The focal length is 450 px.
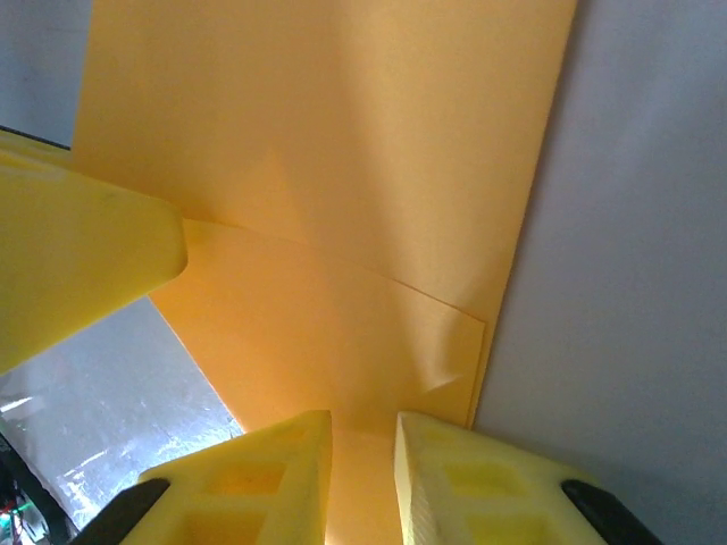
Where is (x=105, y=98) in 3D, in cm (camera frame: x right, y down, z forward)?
(-6.6, -4.5, 11.4)

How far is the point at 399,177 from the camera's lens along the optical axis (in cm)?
7.5

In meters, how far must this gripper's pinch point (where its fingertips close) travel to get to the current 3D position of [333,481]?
0.026

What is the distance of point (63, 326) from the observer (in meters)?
0.074

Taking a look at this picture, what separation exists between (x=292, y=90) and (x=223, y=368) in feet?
0.253

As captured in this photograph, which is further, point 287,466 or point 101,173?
point 101,173

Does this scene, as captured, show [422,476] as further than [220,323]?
No

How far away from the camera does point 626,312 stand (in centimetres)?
6.2

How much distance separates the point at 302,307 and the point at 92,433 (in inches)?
7.32

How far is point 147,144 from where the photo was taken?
0.108m

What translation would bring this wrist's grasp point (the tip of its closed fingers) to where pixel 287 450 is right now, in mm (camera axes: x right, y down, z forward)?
(-13, -4, -20)

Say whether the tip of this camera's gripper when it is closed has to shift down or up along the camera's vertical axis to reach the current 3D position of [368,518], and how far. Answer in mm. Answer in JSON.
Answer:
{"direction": "down", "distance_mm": 26}

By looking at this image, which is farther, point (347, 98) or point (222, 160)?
point (222, 160)

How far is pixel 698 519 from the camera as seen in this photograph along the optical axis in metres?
0.064

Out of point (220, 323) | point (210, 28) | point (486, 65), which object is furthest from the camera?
point (220, 323)

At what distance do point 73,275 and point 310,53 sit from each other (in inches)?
2.20

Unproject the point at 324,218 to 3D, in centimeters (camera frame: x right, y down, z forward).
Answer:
(-0.7, -1.1, 8.7)

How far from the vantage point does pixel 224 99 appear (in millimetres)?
93

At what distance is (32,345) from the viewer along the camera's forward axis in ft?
0.233

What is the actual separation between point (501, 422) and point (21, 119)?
18.6 centimetres

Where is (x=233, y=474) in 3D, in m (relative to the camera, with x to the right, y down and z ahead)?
(-0.021, 0.033, 0.072)

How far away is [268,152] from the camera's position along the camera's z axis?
0.090 meters

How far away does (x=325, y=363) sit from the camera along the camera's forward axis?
0.099 metres

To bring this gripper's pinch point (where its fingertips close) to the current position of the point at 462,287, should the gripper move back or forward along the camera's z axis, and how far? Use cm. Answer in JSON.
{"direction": "back", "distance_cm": 1.9}

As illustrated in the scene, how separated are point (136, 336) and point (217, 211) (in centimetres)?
7.8

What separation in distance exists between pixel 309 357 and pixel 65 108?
11.2cm

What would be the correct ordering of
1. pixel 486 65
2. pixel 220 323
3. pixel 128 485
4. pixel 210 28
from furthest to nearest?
1. pixel 128 485
2. pixel 220 323
3. pixel 210 28
4. pixel 486 65
